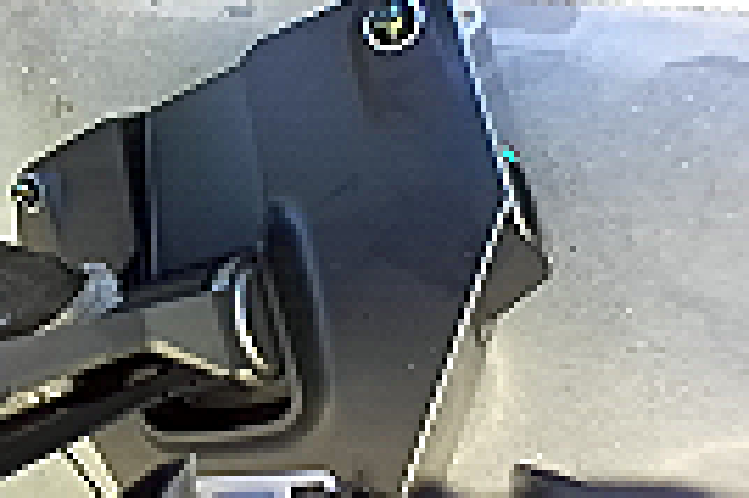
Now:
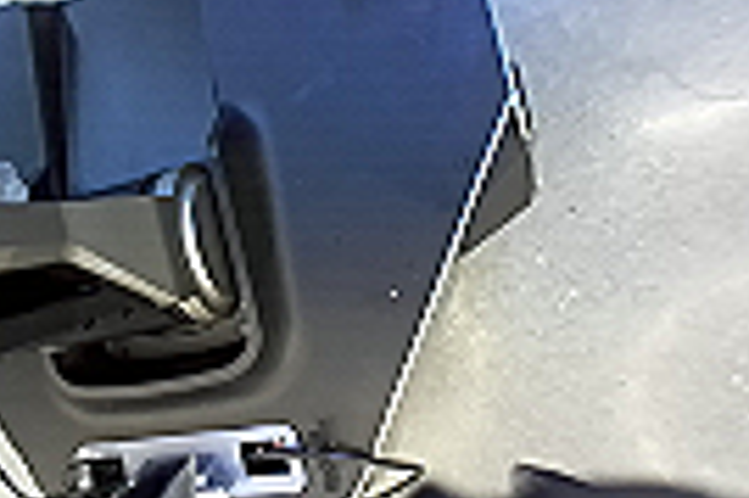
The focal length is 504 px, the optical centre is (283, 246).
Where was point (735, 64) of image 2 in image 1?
out of view
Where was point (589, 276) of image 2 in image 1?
[559, 453]
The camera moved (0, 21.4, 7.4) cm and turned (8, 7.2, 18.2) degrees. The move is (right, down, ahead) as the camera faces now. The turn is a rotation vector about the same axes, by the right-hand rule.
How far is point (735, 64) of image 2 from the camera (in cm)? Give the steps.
Same point in image 1: out of view, so can't triangulate
Estimated depth: about 55.1 cm
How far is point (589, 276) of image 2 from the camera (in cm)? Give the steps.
Same point in image 1: (559, 453)
Lens distortion: small
Without the rotation = (559, 453) rotated by (-8, -7.2, -18.2) degrees = (555, 434)
Shift in y = 434 - 276 = 158 px
Pixels from centre = 434 - 246 = 188 px
Depth = (focal length * move down - pixels from centre * move ahead) / shift = (504 * 21.4 - 188 * 7.4) / 158 = (10785.6 - 1391.2) / 158 = 9394.4 / 158 = 59.5 cm
